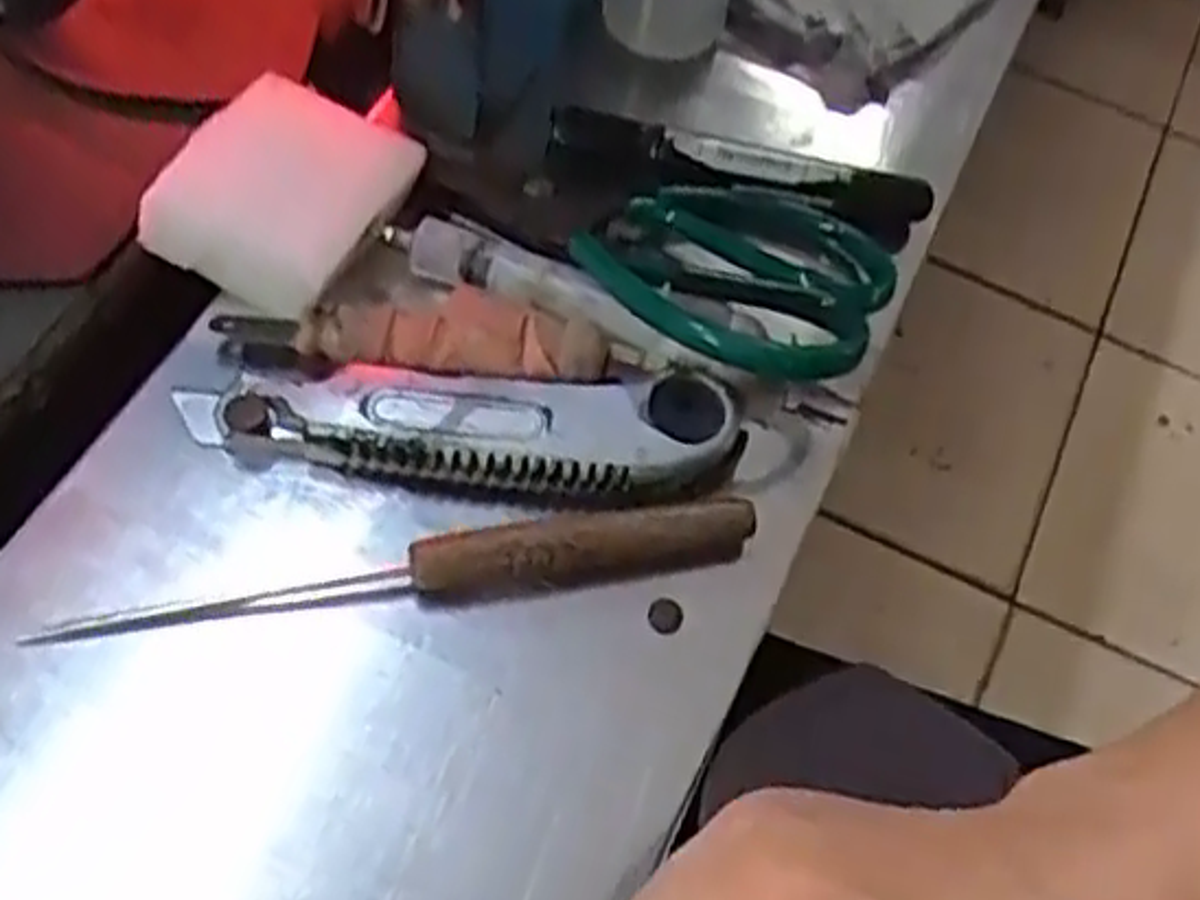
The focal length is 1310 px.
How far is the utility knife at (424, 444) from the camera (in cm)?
39.7
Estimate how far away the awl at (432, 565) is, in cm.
36.7
